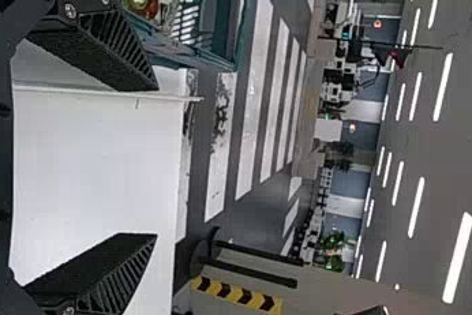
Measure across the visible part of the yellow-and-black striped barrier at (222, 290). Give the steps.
Real size ≈ 80.1 cm
Opposite edges: (191, 281), (281, 308)
Size in the image = √((281 - 191)² + (308 - 281)²) = 94 px
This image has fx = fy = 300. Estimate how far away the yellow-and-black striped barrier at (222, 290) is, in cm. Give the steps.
Depth = focal length × real size / size in the image = 300 × 80.1 / 94 = 255.6 cm
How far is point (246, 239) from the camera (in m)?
4.04
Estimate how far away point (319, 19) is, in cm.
603.0
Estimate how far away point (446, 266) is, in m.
4.02
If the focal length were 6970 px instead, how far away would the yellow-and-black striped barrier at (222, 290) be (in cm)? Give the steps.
Depth = focal length × real size / size in the image = 6970 × 80.1 / 94 = 5939.3 cm
